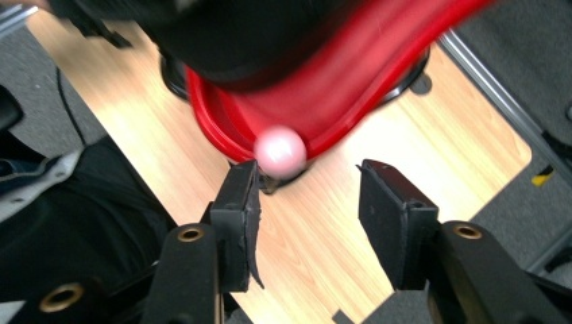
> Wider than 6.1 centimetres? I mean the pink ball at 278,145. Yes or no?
no
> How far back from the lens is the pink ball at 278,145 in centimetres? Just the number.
17.2
